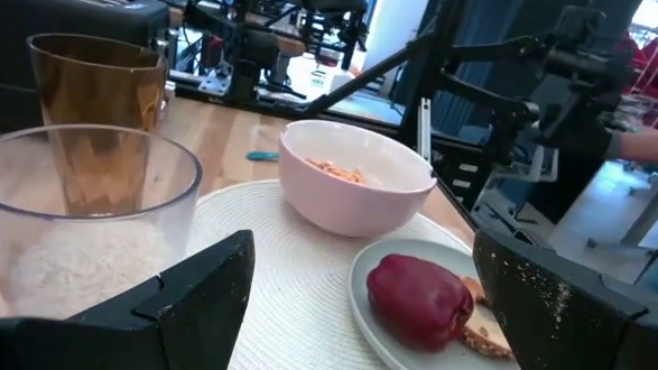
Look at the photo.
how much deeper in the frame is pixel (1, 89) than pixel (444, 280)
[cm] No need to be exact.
11 centimetres
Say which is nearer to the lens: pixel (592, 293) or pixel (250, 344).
Pixel (592, 293)
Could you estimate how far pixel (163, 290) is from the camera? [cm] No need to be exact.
7 centimetres
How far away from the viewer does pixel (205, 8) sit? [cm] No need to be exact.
79 centimetres
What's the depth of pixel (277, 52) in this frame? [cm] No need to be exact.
72 centimetres
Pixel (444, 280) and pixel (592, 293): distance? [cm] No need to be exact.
24 centimetres
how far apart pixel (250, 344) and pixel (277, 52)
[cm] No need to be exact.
59 centimetres
